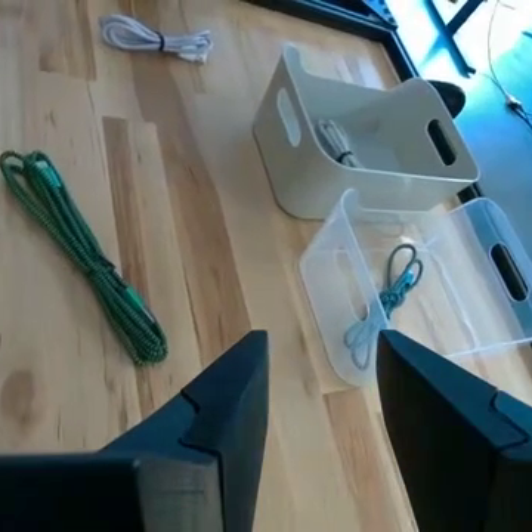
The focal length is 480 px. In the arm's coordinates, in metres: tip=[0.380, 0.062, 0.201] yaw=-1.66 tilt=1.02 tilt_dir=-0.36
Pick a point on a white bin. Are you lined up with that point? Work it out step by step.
White bin: pixel (467, 312)
Where the gripper would land if lowered straight down: (151, 497)
Error right in the picture: about 0.286 m
Error up in the picture: about 0.189 m
Picture right, in the arm's axes = (cos(yaw), sin(yaw)) = (cos(-1.66), sin(-1.66)) = (-0.089, -0.996)
Picture up, in the arm's axes = (-sin(yaw), cos(yaw)) = (0.996, -0.089)
Move = error right * picture right + error up * picture up = 0.286 * (-0.089, -0.996) + 0.189 * (0.996, -0.089) = (0.163, -0.302) m
Goal = tip + move = (0.380, 0.062) + (0.163, -0.302) = (0.543, -0.240) m
Distance to move = sqrt(0.163^2 + (-0.302)^2) = 0.343 m
Lined up (within 0.02 m)? 0.343 >= 0.02, so no
